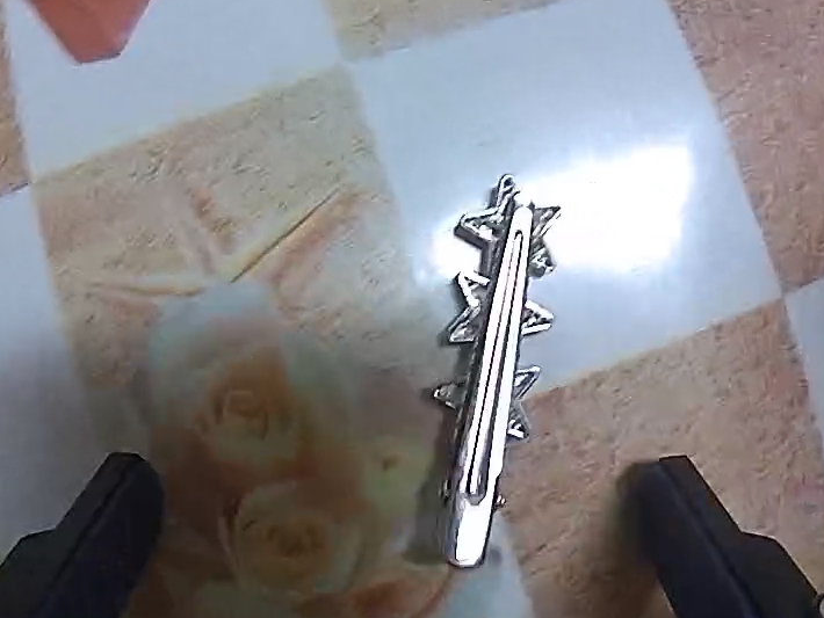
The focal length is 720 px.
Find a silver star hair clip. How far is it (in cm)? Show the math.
Position in the image: (496, 318)
Edges: (465, 567), (516, 188)
Size in the image = sqrt((516 - 465)^2 + (567 - 188)^2) = 382 px
Physical size: about 6.7 cm
Depth = focal length * physical size / size in the image = 720 * 6.7 / 382 = 12.6 cm
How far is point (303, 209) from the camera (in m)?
0.124
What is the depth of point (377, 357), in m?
0.122
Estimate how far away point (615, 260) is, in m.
0.124
